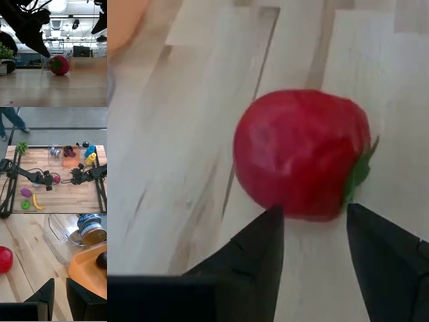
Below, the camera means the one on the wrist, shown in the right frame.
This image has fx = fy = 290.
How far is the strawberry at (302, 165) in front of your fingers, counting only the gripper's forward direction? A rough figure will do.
1 cm
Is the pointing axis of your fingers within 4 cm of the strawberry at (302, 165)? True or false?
true
